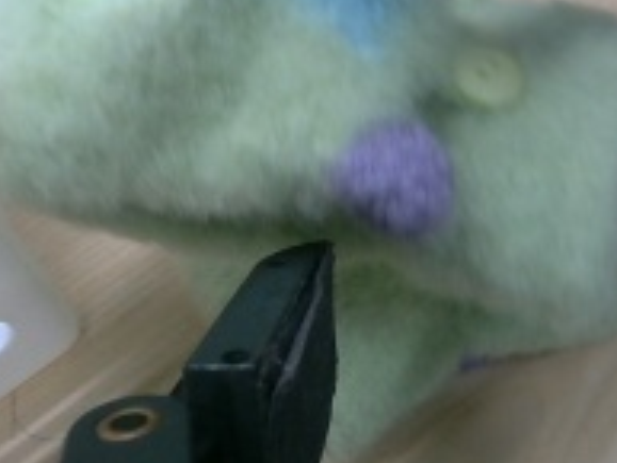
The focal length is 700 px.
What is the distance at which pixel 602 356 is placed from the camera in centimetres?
14.0

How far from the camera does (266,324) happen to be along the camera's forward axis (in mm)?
74

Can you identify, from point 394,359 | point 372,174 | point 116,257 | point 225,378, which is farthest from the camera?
point 116,257

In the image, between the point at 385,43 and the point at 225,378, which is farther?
the point at 385,43

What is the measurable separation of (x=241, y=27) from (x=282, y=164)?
0.017m

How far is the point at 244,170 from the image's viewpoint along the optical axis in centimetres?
9.3

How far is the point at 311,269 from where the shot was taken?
0.086 metres

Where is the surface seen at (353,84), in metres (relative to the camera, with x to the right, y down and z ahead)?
(0.006, -0.019, 0.088)

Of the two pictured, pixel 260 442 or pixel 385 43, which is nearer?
pixel 260 442

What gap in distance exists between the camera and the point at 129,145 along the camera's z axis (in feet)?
0.308

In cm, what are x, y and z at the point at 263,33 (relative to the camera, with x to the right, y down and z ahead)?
(-0.5, -2.4, 8.9)

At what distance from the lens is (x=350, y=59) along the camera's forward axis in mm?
88

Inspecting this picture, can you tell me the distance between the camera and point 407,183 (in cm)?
8.8

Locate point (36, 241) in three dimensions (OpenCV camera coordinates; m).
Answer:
(-0.061, 0.002, 0.174)

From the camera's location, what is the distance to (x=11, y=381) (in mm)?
148

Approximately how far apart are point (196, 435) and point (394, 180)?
0.039m

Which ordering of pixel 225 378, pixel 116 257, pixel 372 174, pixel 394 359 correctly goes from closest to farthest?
pixel 225 378
pixel 372 174
pixel 394 359
pixel 116 257

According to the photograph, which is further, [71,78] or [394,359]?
[394,359]

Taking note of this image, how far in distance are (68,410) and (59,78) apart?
0.267 feet

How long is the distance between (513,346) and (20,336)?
0.094m

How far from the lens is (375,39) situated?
3.48 inches
